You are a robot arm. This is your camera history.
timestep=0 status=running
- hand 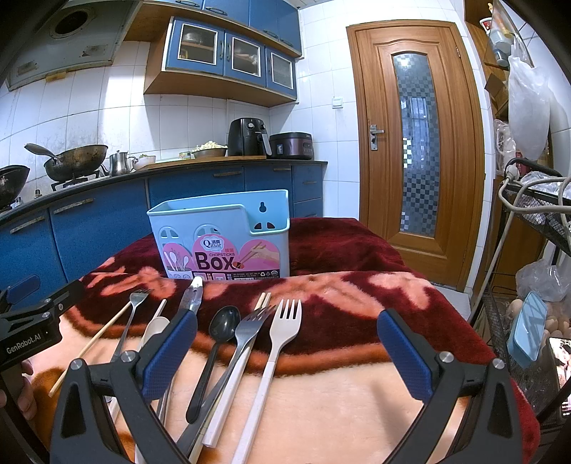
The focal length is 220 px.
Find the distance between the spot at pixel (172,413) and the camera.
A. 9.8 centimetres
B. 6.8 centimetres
A
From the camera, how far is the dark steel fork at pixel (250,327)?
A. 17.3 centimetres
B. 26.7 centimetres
A
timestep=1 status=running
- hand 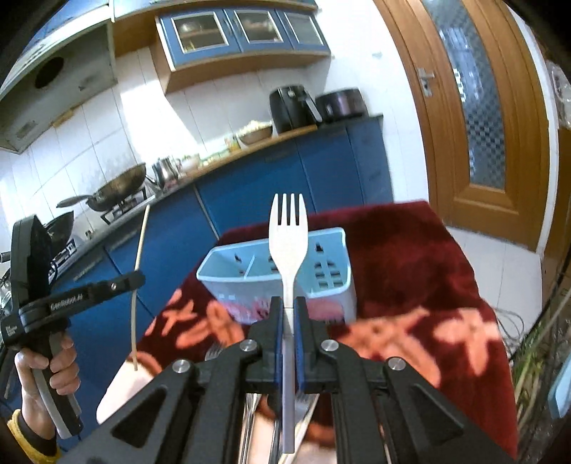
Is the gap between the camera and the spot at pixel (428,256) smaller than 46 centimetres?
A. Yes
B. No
A
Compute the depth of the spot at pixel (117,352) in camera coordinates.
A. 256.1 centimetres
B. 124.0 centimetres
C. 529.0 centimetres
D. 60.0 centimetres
D
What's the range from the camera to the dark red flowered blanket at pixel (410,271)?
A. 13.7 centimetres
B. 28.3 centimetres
B
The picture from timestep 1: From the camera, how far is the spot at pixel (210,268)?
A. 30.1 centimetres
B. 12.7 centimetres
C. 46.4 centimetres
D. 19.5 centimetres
A
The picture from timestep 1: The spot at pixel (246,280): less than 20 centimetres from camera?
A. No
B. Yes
A
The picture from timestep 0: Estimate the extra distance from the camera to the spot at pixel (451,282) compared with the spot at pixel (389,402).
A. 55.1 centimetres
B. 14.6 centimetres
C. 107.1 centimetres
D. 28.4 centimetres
C
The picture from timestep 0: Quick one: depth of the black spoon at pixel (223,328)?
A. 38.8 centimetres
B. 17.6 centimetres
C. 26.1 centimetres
B
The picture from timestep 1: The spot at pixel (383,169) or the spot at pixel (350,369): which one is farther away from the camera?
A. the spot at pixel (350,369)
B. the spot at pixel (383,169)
B
